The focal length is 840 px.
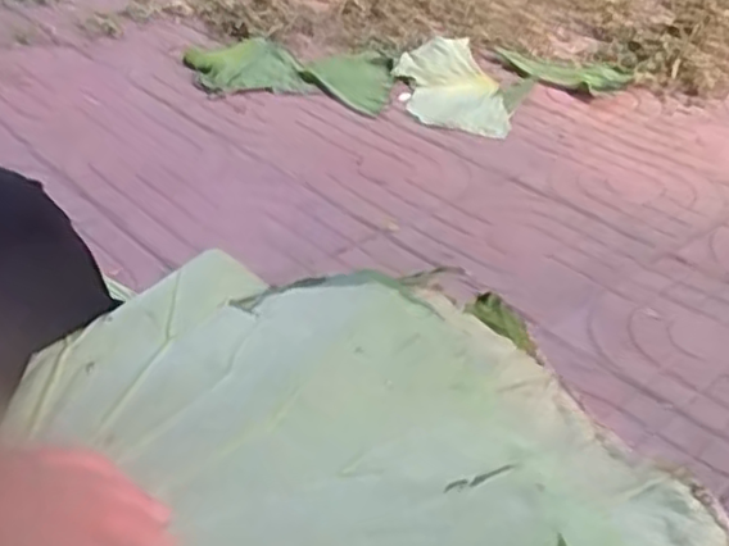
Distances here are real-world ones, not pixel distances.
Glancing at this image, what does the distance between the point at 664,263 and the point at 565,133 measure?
451 mm

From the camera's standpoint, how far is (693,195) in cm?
145.7

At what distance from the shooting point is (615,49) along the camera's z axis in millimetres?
1977

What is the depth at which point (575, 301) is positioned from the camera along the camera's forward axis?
118.5 centimetres

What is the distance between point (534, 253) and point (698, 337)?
25.9 cm

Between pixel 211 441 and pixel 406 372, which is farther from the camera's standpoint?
pixel 406 372

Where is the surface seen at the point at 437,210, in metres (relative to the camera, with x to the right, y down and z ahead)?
(0.117, -0.101, 1.361)

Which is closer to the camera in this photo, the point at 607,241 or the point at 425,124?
the point at 607,241

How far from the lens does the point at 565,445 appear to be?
54.0cm

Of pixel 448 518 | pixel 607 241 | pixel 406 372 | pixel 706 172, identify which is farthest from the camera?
pixel 706 172

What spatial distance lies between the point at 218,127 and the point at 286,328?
3.500 feet

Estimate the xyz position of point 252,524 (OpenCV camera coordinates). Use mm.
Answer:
(-61, 136, 449)

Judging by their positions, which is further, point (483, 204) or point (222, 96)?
point (222, 96)

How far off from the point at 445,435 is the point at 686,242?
0.941 meters

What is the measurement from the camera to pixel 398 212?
1.354 meters

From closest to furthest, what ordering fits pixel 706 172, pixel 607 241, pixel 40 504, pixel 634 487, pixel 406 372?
pixel 40 504 < pixel 634 487 < pixel 406 372 < pixel 607 241 < pixel 706 172

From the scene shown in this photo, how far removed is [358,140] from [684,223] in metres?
0.574

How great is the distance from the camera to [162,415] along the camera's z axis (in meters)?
0.514

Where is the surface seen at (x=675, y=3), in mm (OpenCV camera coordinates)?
(829, -721, 2281)

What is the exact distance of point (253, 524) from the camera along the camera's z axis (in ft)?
1.474

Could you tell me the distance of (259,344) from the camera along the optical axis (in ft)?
1.827

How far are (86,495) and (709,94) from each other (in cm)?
170.1

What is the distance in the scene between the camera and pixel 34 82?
1.648m
